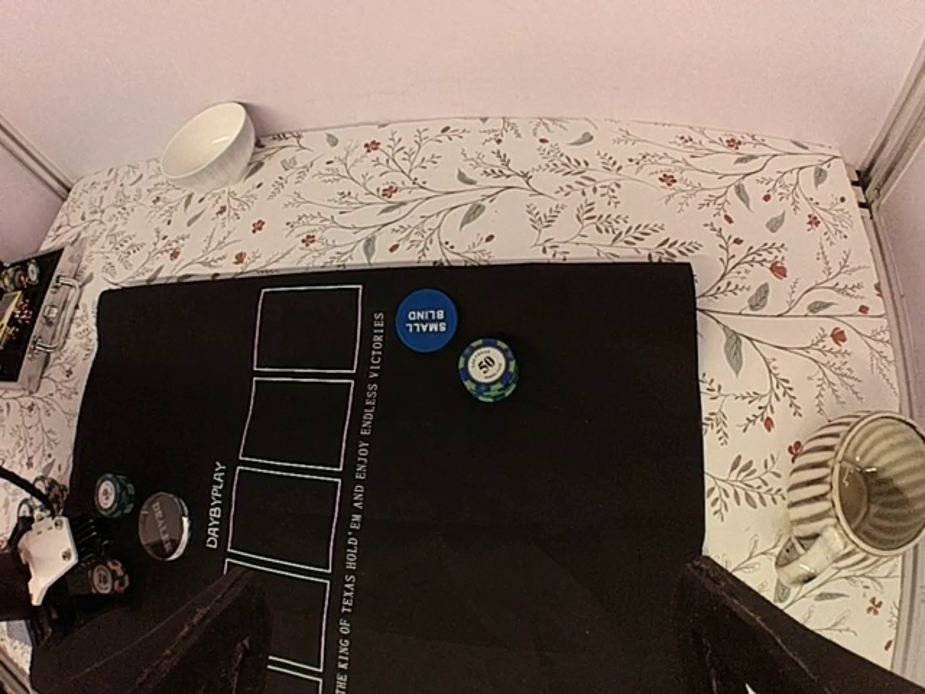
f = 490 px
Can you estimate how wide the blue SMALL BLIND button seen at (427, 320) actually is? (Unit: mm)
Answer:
47 mm wide.
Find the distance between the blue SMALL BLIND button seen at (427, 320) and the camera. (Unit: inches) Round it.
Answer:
Somewhere near 15 in.
